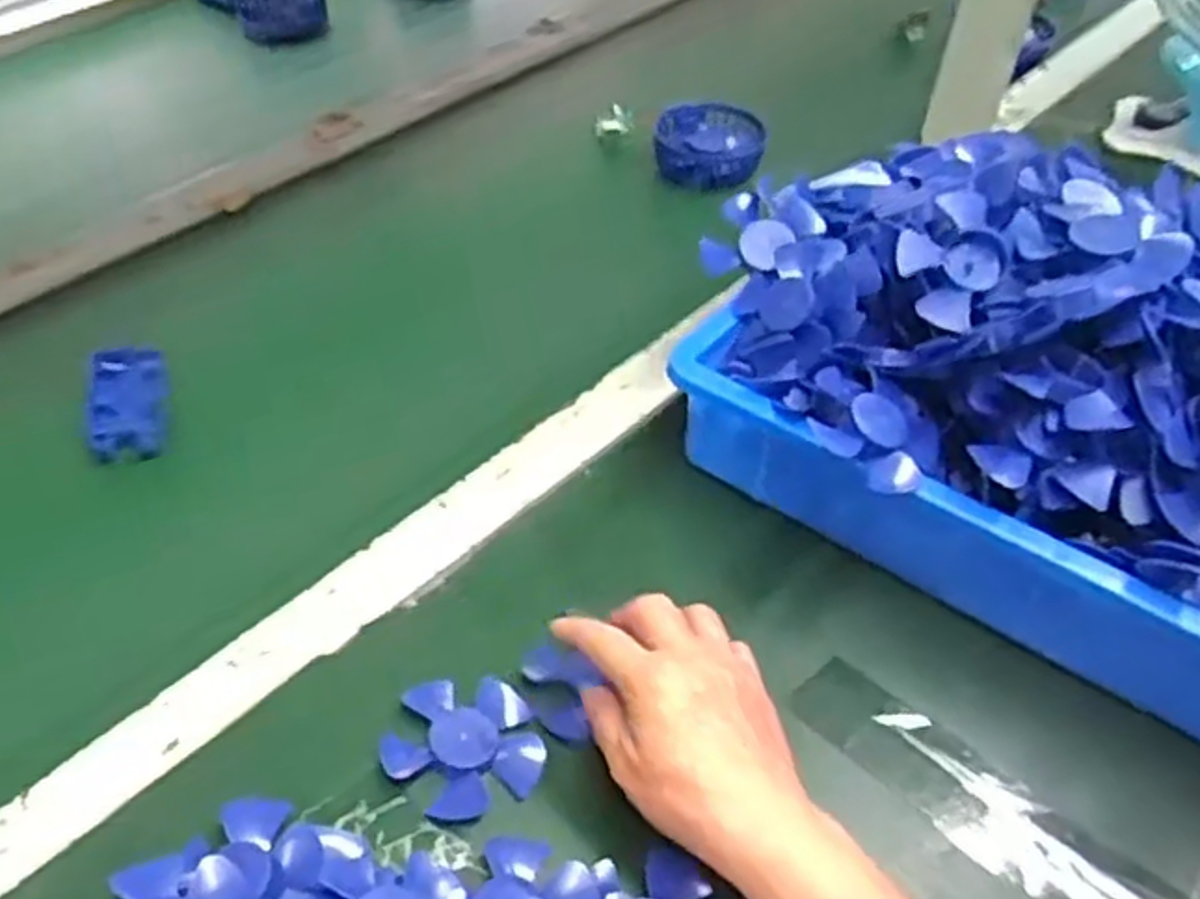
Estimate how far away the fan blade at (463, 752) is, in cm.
49.3
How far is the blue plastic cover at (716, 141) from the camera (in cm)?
87.7
